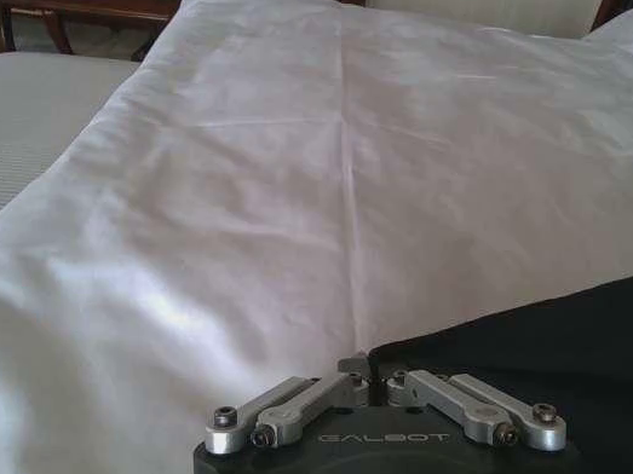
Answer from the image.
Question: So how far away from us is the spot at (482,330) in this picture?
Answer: 29.7 cm

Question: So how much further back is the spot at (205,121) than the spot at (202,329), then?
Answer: 26.8 cm

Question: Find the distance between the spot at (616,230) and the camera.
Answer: 44.4 cm

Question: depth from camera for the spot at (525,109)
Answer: 69.1 cm

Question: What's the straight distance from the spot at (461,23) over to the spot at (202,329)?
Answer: 116.7 cm

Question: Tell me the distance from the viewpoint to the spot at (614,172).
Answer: 54.9 cm

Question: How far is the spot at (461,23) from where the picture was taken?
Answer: 120.1 cm

